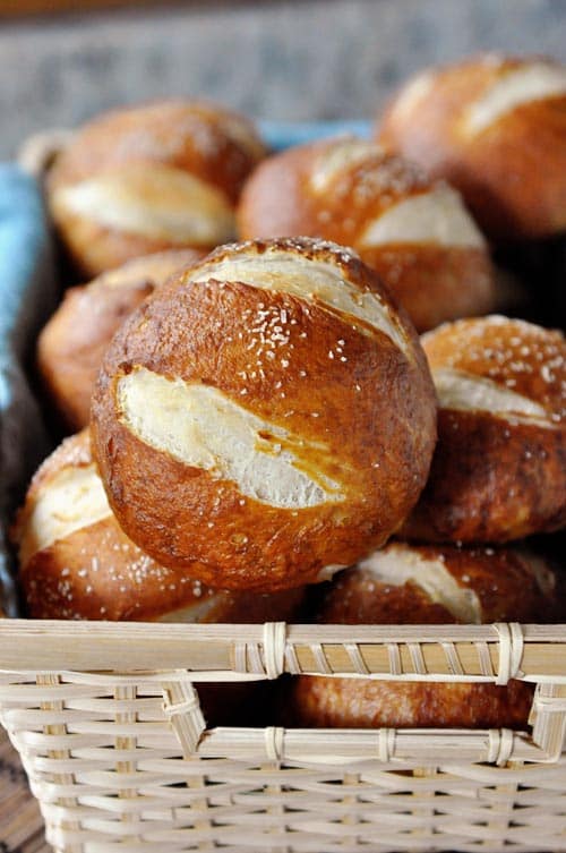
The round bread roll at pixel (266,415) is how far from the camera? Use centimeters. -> 35.3
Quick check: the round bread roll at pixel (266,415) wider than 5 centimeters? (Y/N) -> Y
